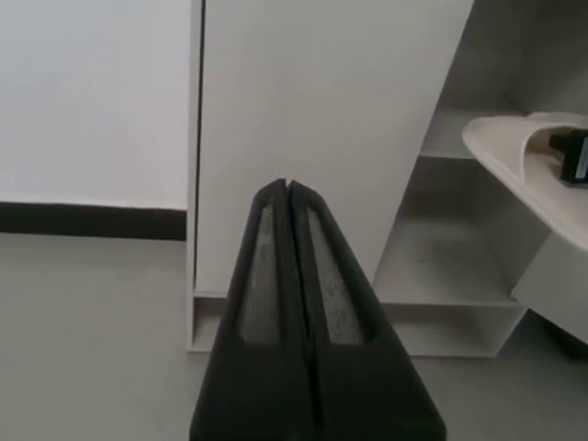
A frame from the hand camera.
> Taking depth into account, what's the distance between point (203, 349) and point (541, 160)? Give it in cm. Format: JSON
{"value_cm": 47.8}
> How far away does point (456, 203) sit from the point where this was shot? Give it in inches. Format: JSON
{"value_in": 31.6}
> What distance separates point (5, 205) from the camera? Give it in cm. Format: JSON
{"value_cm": 71.9}
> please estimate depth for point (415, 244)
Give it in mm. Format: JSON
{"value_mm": 730}
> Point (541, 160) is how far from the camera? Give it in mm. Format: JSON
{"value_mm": 433}
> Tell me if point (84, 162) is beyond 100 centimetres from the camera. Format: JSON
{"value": false}
